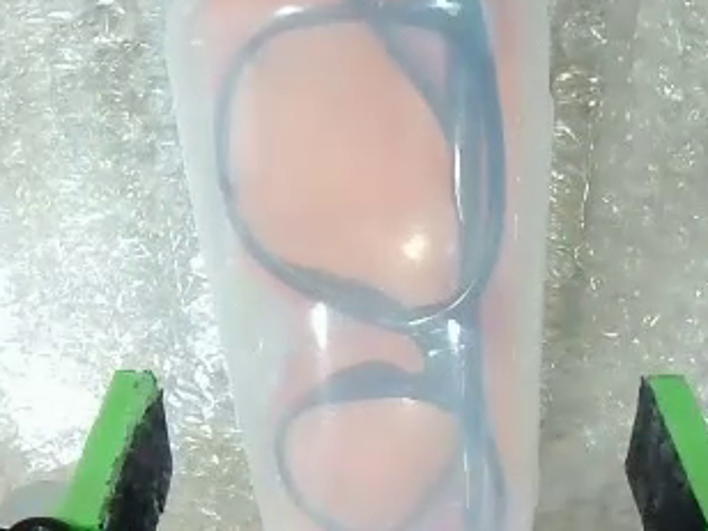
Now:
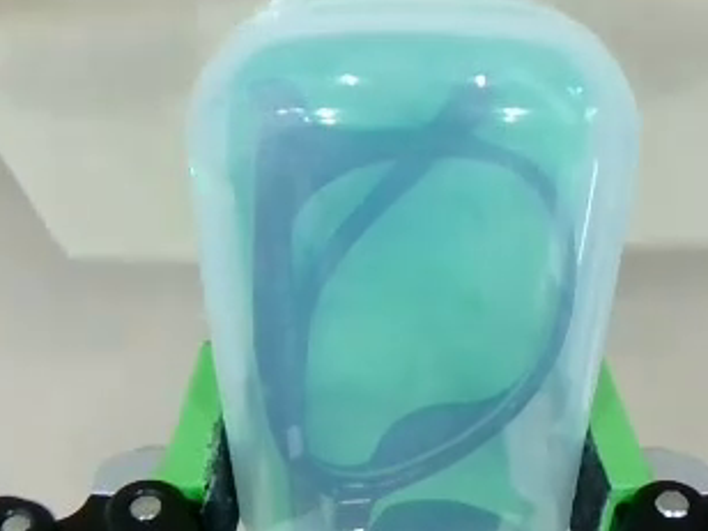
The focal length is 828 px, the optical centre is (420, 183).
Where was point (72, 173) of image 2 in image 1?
out of view
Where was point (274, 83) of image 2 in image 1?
moved
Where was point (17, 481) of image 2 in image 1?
out of view
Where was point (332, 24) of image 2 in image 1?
moved
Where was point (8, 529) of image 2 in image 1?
on the gripper
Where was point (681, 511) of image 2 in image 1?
on the gripper
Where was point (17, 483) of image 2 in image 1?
out of view
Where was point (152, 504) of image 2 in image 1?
on the gripper
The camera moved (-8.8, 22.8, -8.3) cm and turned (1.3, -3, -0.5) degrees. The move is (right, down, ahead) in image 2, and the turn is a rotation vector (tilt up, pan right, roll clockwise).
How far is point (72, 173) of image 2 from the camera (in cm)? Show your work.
Same point in image 1: out of view, so can't triangulate
Estimated depth ≈ 27.9 cm
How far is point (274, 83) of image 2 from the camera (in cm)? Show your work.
Same point in image 1: it moved, so can't triangulate
Estimated depth ≈ 10.7 cm
